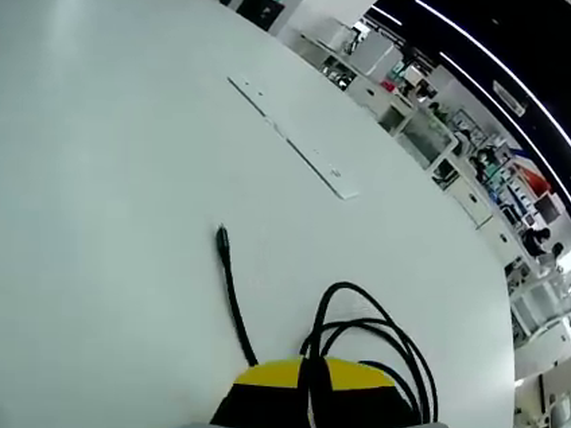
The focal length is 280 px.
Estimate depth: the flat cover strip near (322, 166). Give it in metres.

0.408 m.

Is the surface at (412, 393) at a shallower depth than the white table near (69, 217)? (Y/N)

N.

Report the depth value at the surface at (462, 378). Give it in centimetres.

25.4 cm.

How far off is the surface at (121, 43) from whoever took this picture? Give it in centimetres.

35.5 cm.

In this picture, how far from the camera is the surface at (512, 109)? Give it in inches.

155.7 in.

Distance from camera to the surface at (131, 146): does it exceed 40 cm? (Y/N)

N.

